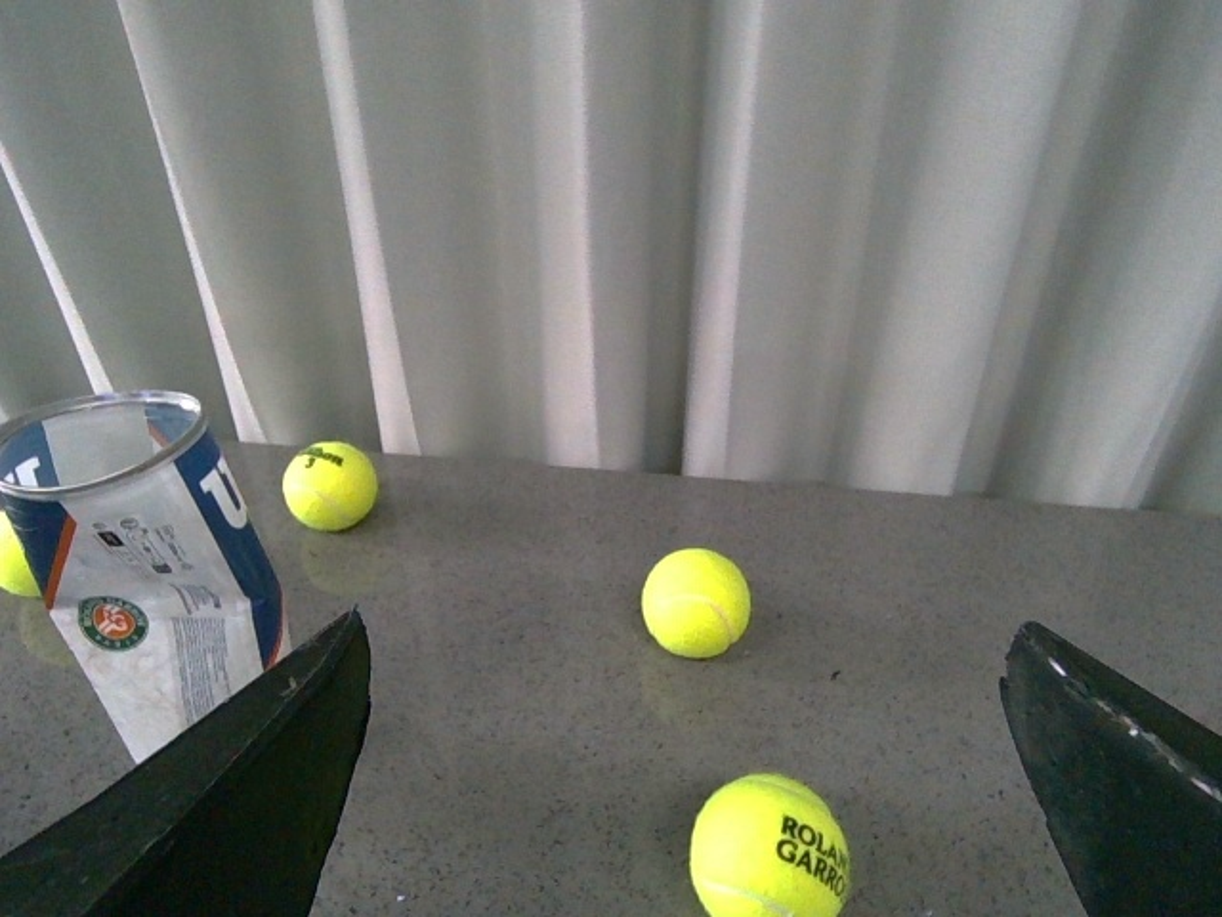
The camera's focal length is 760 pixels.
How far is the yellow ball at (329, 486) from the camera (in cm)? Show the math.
True size ≈ 6.8 cm
Endpoints: (283, 486), (377, 486)
Size in pixels = 377 − 283 = 94 px
Depth = focal length × true size / size in pixels = 760 × 6.8 / 94 = 55.0 cm
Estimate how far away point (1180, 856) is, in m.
0.072
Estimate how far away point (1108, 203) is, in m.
0.555
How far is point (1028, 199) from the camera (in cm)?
51.6
